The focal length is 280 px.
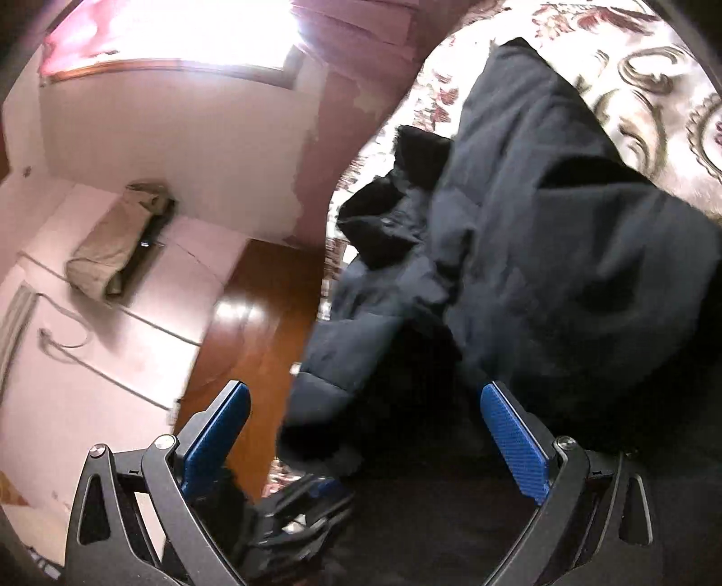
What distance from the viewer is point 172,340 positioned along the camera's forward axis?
1151 mm

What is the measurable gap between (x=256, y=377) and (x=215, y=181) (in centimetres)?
116.9

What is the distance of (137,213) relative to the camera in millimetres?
1189

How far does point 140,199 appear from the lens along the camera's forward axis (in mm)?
1237

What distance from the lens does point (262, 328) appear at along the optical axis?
1.301 metres

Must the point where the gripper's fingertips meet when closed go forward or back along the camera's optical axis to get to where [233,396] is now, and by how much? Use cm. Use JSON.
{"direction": "back", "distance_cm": 3.2}

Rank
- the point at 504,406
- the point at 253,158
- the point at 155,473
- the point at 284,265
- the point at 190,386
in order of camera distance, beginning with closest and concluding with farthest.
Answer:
the point at 155,473
the point at 504,406
the point at 190,386
the point at 253,158
the point at 284,265

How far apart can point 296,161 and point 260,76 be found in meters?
0.498

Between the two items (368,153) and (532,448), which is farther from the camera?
(368,153)

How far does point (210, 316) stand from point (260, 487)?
82.3cm

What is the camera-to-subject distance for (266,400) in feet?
3.664

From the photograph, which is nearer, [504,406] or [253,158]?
[504,406]

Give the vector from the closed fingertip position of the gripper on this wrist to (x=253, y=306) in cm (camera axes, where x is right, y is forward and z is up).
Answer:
(-55.9, 122.5, 2.7)

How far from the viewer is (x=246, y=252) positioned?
154.2 centimetres

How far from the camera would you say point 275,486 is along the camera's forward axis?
73.1 centimetres

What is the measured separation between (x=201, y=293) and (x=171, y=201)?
0.727 meters

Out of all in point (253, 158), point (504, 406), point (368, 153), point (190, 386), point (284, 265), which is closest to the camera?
point (504, 406)

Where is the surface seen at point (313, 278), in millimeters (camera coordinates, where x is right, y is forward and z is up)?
(-285, 1595, 150)

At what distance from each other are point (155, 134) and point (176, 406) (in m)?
1.540

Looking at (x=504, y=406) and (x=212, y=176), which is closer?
(x=504, y=406)

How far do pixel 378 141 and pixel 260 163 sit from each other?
30.85 inches

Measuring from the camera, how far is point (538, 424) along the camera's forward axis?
0.075m

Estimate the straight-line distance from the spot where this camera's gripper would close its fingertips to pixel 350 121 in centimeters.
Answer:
123.6

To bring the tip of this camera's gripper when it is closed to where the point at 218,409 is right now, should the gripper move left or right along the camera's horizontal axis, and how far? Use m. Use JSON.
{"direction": "left", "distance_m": 0.053}

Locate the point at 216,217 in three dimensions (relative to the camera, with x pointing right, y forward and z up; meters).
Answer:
(-0.976, 1.616, 0.583)

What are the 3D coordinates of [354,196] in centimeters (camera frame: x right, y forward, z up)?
(-1.4, 40.6, 16.5)

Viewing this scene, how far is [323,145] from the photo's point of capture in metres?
1.159
